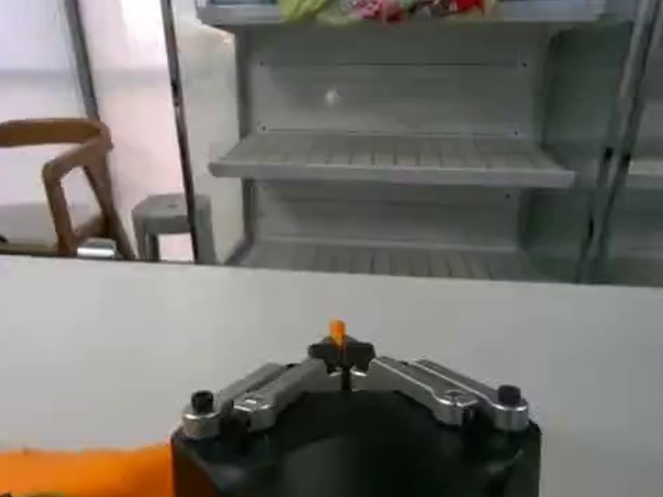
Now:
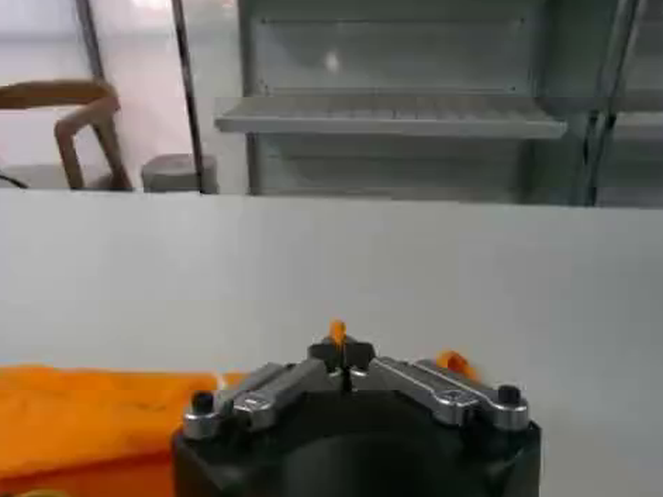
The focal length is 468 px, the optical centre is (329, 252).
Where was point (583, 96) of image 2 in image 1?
[593, 144]
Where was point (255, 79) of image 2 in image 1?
[252, 121]
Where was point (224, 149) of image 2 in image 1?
[218, 192]
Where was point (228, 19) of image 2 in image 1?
[225, 61]
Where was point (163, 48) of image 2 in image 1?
[158, 86]
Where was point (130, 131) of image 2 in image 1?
[122, 169]
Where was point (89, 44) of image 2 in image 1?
[83, 79]
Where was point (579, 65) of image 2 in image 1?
[587, 112]
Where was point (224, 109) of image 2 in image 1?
[219, 153]
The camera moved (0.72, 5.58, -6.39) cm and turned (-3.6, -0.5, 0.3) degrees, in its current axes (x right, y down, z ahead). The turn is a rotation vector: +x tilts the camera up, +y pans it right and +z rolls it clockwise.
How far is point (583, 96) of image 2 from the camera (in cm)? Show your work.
Same point in image 1: (593, 144)
Lens distortion: small
With the camera's turn undone = (593, 144) rotated by (3.6, 0.5, -0.3) degrees = (602, 110)
Parallax in x = 602 − 583 = 19 px
Pixels from centre = 602 − 329 = 273 px
Depth = (focal length × move right − pixels from centre × move ahead) ÷ parallax = (468 × 0.72 − 273 × (-6.39)) ÷ 19 = (336.96 − (-1744.47)) ÷ 19 = 2081.43 ÷ 19 = 109.5 cm
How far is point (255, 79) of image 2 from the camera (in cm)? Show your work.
Same point in image 1: (252, 121)
Lens distortion: small
With the camera's turn undone = (252, 121) rotated by (3.6, 0.5, -0.3) degrees = (254, 89)
Parallax in y = 89 − 79 = 10 px
Pixels from centre = 89 − 252 = -163 px
Depth = (focal length × move down − pixels from centre × move ahead) ÷ parallax = (468 × 5.58 − (-163) × (-6.39)) ÷ 10 = (2611.44 − 1041.57) ÷ 10 = 1569.87 ÷ 10 = 157.0 cm
